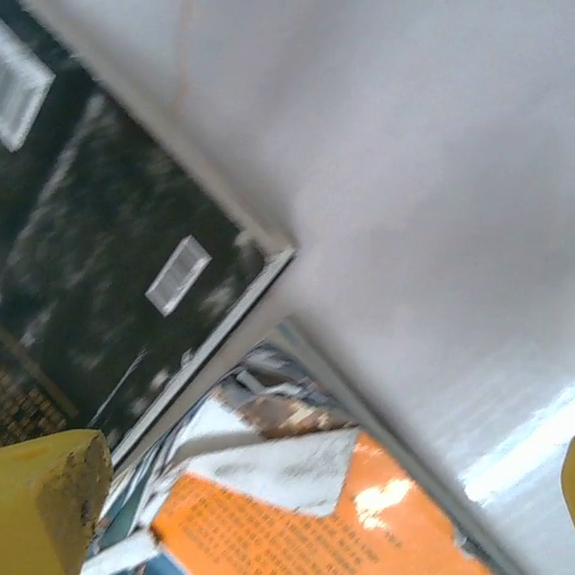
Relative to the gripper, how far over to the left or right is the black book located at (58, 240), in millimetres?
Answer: 94 millimetres to the left
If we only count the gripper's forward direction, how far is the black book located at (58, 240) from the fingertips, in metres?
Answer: 0.078 metres
